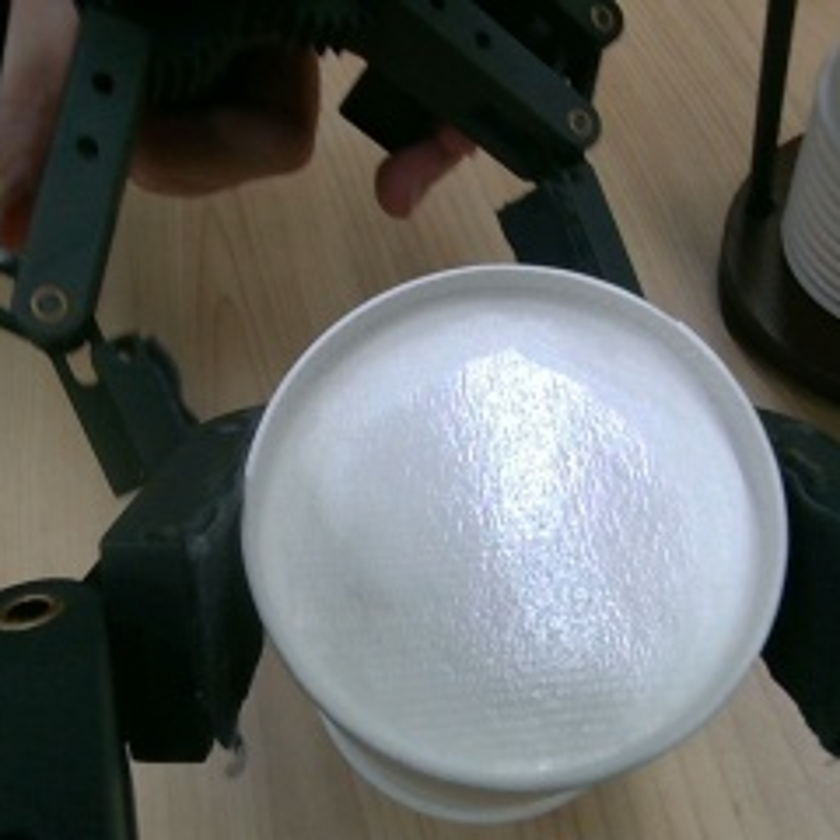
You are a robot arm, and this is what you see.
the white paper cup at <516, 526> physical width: 5 cm
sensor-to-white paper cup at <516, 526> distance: 8 cm
